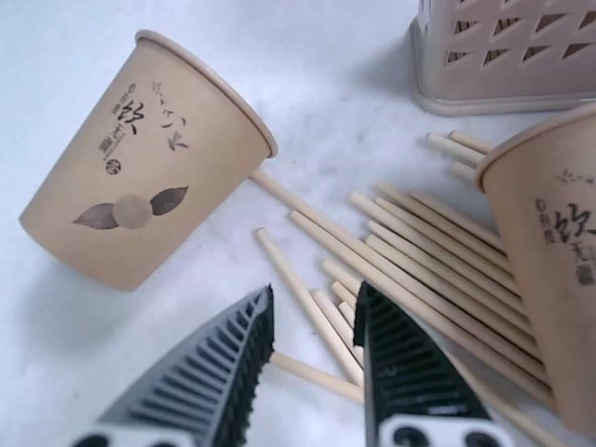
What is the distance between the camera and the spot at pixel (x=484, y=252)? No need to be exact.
16 cm.
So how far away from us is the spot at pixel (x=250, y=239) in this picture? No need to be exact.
17 cm.
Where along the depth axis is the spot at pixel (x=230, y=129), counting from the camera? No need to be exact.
14 cm.
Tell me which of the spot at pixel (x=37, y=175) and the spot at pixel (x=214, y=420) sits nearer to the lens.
The spot at pixel (x=214, y=420).
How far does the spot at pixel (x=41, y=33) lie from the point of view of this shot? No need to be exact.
24 cm.
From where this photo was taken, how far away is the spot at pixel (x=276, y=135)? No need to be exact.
19 cm.
